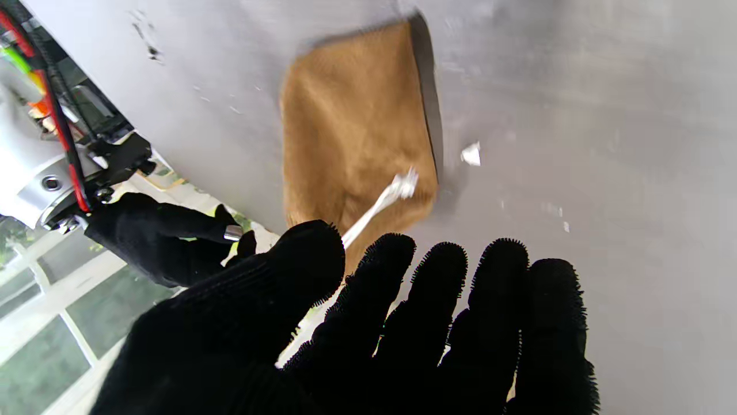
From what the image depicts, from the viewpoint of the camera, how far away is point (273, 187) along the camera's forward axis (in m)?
0.546

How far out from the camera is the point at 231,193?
2.536ft

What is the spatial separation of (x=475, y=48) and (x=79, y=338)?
2.742 feet

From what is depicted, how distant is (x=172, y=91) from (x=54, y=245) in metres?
0.667

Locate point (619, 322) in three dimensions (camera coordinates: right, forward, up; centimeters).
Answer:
(21.6, 25.9, -8.5)

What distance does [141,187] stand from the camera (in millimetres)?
929

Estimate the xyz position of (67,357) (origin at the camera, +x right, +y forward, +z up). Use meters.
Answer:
(-0.564, 0.597, -0.264)

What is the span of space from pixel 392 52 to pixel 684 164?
163 mm

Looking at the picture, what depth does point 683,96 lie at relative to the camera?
129 mm

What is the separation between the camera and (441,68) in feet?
0.619

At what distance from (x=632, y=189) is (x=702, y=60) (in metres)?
0.072

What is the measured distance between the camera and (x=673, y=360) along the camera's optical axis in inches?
9.93

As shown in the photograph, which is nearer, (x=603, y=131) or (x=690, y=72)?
(x=690, y=72)

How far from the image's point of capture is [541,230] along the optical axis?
0.237 m

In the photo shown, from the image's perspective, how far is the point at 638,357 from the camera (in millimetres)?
278

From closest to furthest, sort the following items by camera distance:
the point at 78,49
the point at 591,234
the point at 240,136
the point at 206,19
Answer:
the point at 591,234
the point at 206,19
the point at 240,136
the point at 78,49

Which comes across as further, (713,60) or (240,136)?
(240,136)

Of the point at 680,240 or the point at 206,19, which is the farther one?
the point at 206,19

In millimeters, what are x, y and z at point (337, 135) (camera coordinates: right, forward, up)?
(-20, 281, 76)

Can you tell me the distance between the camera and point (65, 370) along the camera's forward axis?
0.580 meters

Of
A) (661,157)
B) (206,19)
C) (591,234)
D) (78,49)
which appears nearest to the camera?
(661,157)

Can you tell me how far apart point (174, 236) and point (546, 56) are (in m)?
0.299

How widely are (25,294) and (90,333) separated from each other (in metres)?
0.272
